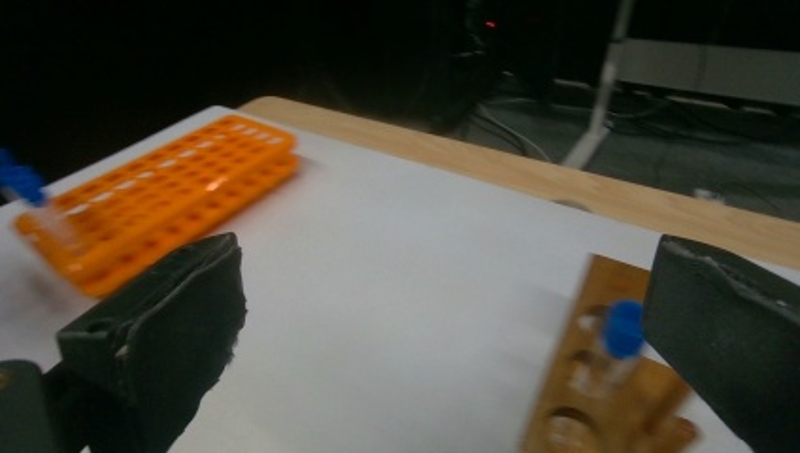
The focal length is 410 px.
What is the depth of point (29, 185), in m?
0.280
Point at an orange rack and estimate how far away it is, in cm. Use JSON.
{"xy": [159, 201], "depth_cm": 37.2}
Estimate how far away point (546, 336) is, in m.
0.286
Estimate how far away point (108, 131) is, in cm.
102.4
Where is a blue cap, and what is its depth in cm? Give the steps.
Location: (623, 335)
Opposite edges: (623, 301), (623, 357)
Size in the image = 357 - 301 = 56 px
Actual size ≈ 2.1 cm
Distance from the camera = focal length * actual size / size in the image = 410 * 2.1 / 56 = 15.4 cm
